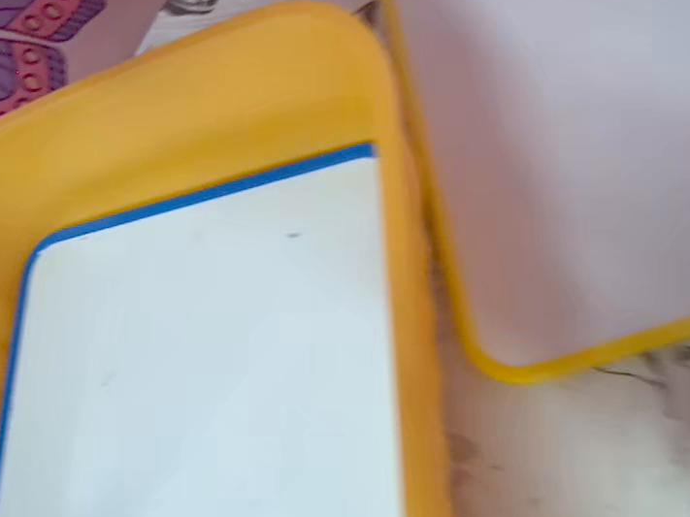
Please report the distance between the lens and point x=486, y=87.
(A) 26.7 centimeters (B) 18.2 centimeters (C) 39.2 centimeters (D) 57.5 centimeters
(A) 26.7 centimeters
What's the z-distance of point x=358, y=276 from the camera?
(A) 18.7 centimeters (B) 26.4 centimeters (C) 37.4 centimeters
(B) 26.4 centimeters
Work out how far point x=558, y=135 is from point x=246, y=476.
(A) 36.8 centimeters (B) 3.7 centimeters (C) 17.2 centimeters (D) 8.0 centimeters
(C) 17.2 centimeters
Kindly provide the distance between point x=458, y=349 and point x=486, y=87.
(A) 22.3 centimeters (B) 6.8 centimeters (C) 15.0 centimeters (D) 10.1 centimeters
(D) 10.1 centimeters
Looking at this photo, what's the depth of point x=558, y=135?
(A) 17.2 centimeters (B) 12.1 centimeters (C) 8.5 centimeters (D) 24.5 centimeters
(D) 24.5 centimeters
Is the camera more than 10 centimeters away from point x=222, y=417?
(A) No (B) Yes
(B) Yes
